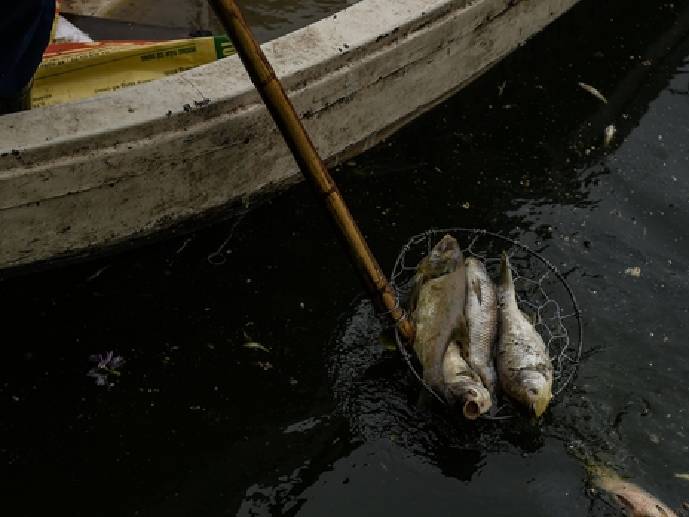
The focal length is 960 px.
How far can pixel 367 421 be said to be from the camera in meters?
3.57

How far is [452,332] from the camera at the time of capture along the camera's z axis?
3.51 m

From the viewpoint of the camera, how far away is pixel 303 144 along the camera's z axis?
314 cm

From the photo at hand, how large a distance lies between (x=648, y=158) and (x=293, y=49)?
1.90 metres

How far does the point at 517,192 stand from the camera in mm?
4398

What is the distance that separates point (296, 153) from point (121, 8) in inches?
66.9

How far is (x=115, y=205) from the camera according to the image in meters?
3.54

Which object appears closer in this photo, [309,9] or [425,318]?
[425,318]

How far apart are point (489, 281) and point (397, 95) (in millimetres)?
976

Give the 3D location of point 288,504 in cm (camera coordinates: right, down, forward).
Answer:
(-19, 86, 335)

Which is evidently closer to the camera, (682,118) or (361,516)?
(361,516)

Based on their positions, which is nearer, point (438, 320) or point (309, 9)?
point (438, 320)

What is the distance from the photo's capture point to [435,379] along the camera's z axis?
11.1ft

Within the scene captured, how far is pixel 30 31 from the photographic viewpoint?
3101mm

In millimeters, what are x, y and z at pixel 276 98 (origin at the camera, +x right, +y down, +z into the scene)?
(-216, -511, 3051)

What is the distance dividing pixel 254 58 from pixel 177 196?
891mm

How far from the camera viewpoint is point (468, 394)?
3.23 meters

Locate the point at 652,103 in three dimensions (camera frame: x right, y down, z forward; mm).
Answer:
(1559, -786, 4870)

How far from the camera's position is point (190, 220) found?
3.90 m

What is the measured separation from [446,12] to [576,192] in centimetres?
104

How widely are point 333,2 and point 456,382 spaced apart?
2.12 m
